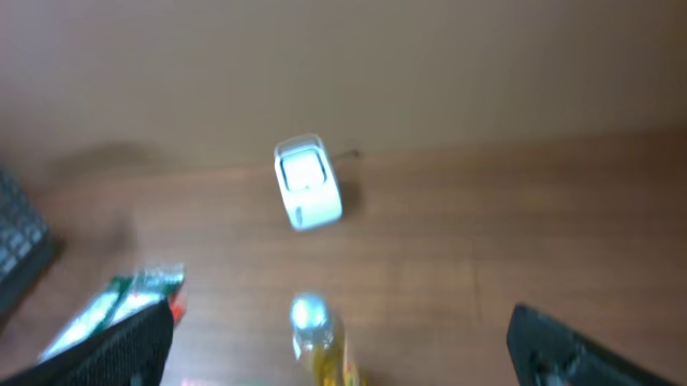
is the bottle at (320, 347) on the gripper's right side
no
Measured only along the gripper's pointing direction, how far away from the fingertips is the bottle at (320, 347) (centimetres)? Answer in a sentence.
The forward distance from the fingertips along the tool axis to the bottle at (320, 347) is 13.1 centimetres.
